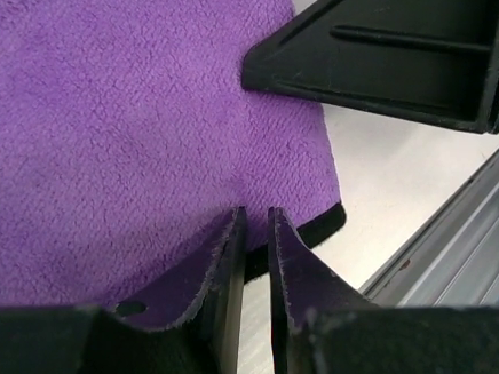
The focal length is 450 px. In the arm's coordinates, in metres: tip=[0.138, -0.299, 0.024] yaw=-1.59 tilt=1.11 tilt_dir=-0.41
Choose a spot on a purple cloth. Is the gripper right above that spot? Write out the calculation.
Purple cloth: pixel (90, 1)
Where the gripper would land: (252, 216)
Gap right in the picture ~ -0.055 m
Gap up in the picture ~ 0.062 m
Picture right, in the arm's axes = (cos(yaw), sin(yaw)) = (cos(-1.59), sin(-1.59)) = (-0.019, -1.000)
Picture up, in the arm's axes = (-sin(yaw), cos(yaw)) = (1.000, -0.019)
Move = gap right * picture right + gap up * picture up = -0.055 * (-0.019, -1.000) + 0.062 * (1.000, -0.019) = (0.063, 0.054) m
New position = tip + move = (0.138, -0.299) + (0.063, 0.054) = (0.201, -0.245) m
Length of the move = sqrt(0.063**2 + 0.054**2) = 0.083 m
Lined up (within 0.02 m)? 0.083 >= 0.02, so no
